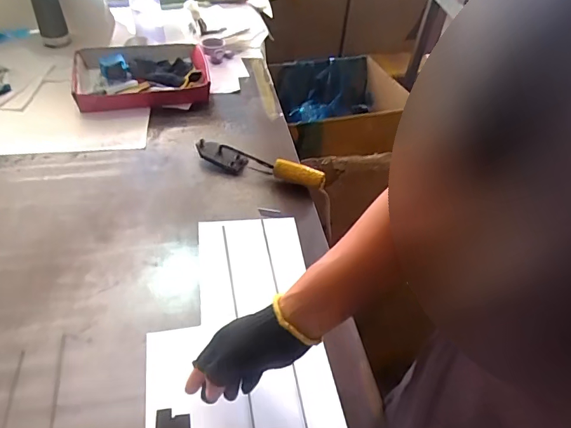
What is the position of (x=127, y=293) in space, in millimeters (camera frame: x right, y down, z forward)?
(-240, 120, 640)

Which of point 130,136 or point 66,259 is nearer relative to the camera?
point 66,259

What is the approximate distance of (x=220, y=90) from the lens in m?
1.091

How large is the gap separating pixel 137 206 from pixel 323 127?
2.587 feet

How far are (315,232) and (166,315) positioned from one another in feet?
1.044

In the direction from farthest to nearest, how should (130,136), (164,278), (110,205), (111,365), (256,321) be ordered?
(130,136) → (110,205) → (164,278) → (111,365) → (256,321)

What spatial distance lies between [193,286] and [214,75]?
2.142ft

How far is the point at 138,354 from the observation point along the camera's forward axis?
590 millimetres

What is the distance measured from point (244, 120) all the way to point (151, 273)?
1.544 feet

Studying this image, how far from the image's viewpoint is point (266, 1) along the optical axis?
1.585m

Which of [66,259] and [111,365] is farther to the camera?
[66,259]

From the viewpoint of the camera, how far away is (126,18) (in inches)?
52.08

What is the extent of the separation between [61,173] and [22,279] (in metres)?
0.254

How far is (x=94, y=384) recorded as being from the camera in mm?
556

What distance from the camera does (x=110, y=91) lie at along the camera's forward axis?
1.052 meters

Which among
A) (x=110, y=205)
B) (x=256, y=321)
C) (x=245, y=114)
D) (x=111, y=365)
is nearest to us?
(x=256, y=321)

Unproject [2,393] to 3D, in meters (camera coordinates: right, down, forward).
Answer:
(-0.364, 0.230, 0.539)

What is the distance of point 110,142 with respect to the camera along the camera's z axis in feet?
2.999

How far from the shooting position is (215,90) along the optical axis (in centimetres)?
108.8

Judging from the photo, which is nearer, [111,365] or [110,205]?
[111,365]

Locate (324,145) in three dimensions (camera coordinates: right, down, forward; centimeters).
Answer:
(13.0, -23.4, 144.8)

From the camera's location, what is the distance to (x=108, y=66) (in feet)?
3.407

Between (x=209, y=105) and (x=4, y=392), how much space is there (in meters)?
0.719
